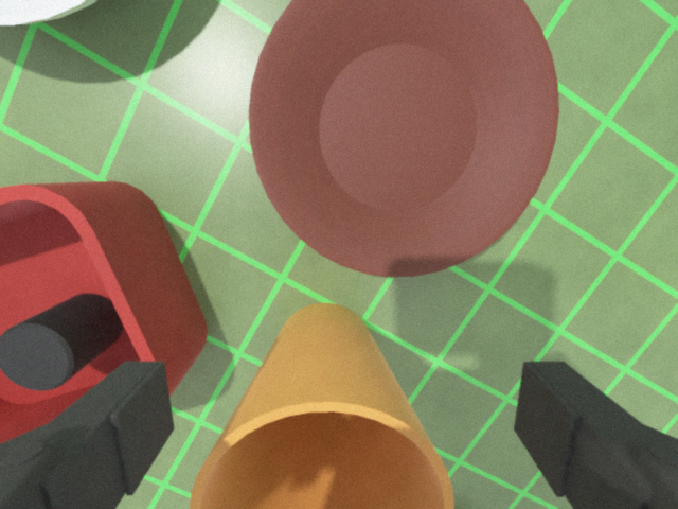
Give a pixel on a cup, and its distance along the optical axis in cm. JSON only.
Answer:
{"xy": [323, 442], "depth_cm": 16.9}

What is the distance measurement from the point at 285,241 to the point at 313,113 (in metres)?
0.066

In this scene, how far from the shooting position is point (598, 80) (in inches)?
6.94

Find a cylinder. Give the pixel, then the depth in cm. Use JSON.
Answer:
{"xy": [58, 341], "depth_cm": 15.1}

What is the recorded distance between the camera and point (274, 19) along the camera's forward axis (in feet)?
0.541

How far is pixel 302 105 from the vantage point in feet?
0.543

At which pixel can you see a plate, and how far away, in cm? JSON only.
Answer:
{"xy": [403, 127], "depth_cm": 17.4}

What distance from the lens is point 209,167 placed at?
179 mm

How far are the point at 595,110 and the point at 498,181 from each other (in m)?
0.065

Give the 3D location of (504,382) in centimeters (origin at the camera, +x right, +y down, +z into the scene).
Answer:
(10.1, 7.8, 21.4)

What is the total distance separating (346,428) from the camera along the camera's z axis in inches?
6.87

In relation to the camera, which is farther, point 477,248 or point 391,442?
point 477,248

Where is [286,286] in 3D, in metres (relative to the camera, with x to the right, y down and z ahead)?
(-0.029, 0.018, 0.195)

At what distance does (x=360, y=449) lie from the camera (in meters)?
0.160

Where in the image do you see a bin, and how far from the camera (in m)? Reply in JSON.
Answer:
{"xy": [67, 270], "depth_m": 0.186}

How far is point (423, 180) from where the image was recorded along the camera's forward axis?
180 mm

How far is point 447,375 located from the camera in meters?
0.211

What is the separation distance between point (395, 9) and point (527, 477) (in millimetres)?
284

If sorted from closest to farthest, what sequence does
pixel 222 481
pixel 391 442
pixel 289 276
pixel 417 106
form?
pixel 222 481
pixel 391 442
pixel 417 106
pixel 289 276

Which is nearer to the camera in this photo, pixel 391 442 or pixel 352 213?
pixel 391 442

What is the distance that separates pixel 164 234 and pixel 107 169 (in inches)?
1.69
